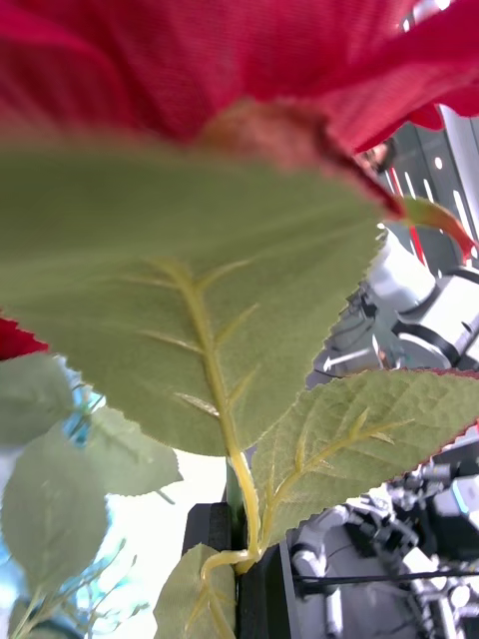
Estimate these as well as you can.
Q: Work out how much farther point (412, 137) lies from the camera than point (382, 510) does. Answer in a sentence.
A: Point (412, 137) sits deeper in the scene than point (382, 510), by 115.6 in.
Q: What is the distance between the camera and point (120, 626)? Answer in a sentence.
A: The camera is separated from point (120, 626) by 12.1 in.
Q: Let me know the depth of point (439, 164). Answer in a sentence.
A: The distance from the camera to point (439, 164) is 181.4 in.
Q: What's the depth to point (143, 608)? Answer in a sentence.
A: Point (143, 608) has a depth from the camera of 12.1 in.
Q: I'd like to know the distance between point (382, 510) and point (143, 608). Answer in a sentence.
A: Taking depth into account, point (382, 510) and point (143, 608) are 64.2 in apart.
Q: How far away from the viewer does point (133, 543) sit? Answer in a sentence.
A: Point (133, 543) lies at roughly 17.5 in from the camera.
